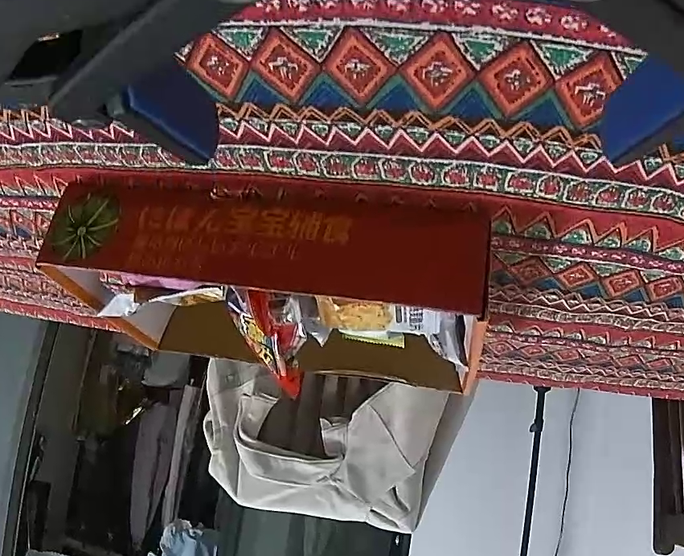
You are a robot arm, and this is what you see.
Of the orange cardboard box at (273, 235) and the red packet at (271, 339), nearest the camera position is the orange cardboard box.
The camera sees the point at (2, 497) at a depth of 88.7 inches.
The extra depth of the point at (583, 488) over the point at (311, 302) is 45.8 inches.
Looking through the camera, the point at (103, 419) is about 155.5 inches away.
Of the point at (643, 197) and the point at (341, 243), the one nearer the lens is the point at (643, 197).
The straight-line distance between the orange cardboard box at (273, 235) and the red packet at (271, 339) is 3.7 inches.
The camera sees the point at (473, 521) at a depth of 71.1 inches.
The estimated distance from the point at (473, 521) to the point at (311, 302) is 63.8 inches.
